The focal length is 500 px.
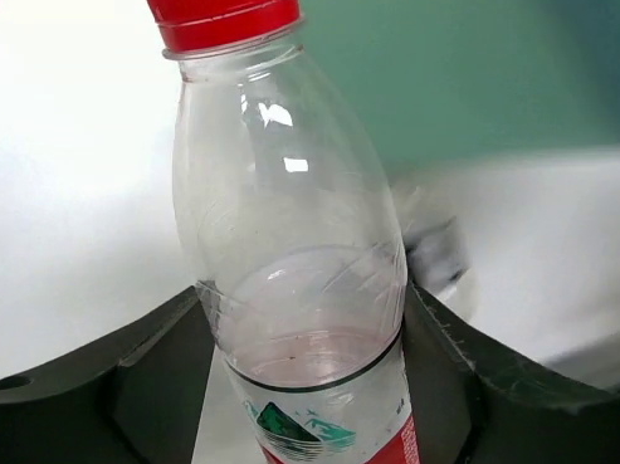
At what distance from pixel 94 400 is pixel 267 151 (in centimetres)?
5.7

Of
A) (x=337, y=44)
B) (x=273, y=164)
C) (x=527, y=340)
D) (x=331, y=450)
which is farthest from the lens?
(x=527, y=340)

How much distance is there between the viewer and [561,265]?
0.46m

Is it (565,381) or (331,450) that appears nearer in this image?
(565,381)

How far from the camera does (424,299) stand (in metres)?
0.13

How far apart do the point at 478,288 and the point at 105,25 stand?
0.35 m

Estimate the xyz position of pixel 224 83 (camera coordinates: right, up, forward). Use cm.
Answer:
(-1.7, 3.0, 10.0)

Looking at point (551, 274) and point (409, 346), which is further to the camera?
point (551, 274)

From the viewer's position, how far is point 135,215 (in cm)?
33.3

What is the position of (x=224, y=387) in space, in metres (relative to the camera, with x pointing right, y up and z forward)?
(-0.062, -0.113, 0.356)

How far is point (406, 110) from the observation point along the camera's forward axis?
398mm

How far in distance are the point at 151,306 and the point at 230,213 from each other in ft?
0.83

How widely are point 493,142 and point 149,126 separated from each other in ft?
0.93

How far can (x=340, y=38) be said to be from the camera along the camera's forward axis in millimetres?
373

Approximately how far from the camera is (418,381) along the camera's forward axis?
0.12 metres

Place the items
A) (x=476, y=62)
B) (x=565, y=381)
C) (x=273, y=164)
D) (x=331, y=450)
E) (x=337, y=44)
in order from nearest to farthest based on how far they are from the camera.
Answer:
(x=565, y=381) → (x=273, y=164) → (x=331, y=450) → (x=337, y=44) → (x=476, y=62)

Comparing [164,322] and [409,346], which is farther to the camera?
[409,346]

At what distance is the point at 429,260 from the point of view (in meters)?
0.35

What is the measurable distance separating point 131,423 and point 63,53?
0.985 feet

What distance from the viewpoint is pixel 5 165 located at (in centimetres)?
30.8

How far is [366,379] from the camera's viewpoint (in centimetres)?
12.2

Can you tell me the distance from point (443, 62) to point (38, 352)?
368 mm

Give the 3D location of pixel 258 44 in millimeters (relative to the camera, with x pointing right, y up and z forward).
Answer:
(-10, 36, 96)
